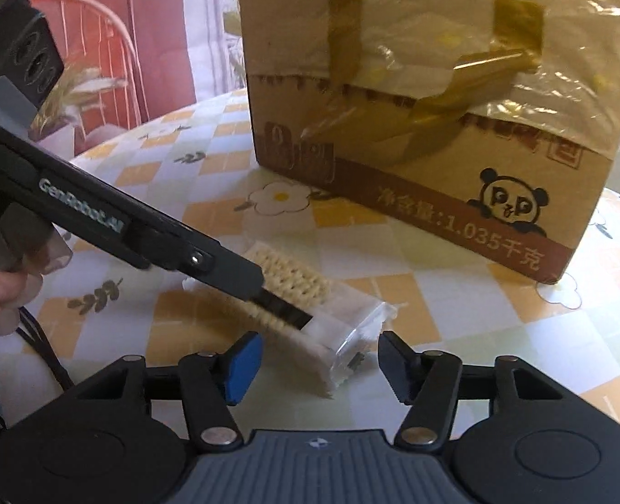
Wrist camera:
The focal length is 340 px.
From this vantage point, how far off is the spot at (x=410, y=186) in centimeters?
Answer: ~23.1 cm
quick check: the spot at (x=185, y=151) or the spot at (x=468, y=319) closer to cam?
Answer: the spot at (x=468, y=319)
How far does the spot at (x=562, y=48) lie from the point of view of this shot in centimeters?
Answer: ~11.3 cm
Camera distance of the spot at (x=125, y=275) in centimeters?
Answer: ~22.5 cm
Estimate, in the real 3D scene, the distance from the spot at (x=340, y=377) to the spot at (x=410, y=186). [centimeters]
Answer: ~14.5 cm
How far away does the spot at (x=552, y=27) sit from the point where this was shot in centimeters?
Answer: ~11.0 cm
